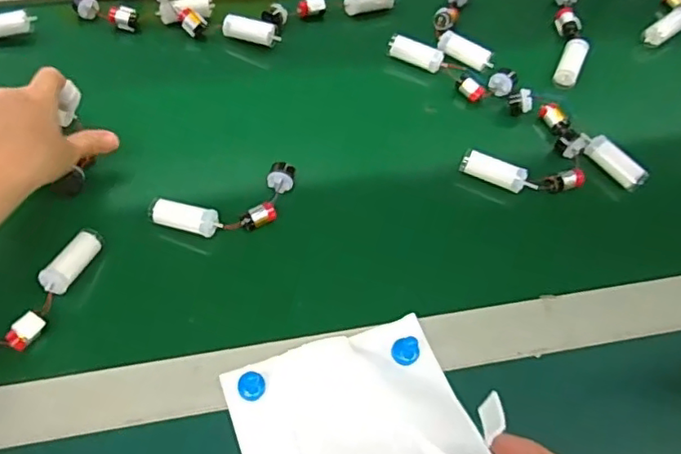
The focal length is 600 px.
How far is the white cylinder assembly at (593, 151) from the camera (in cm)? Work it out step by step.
Edges: (537, 113), (643, 182)
Actual span ≈ 11.1 cm
Span in pixels = √((643 - 537)² + (182 - 113)²) = 126 px
Distance from the camera = focal length × actual span / span in pixels = 600 × 11.1 / 126 = 52.9 cm
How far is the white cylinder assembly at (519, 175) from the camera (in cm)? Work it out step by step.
Edges: (459, 164), (583, 185)
Actual span ≈ 10.6 cm
Span in pixels = √((583 - 459)² + (185 - 164)²) = 126 px
Distance from the camera = focal length × actual span / span in pixels = 600 × 10.6 / 126 = 50.5 cm
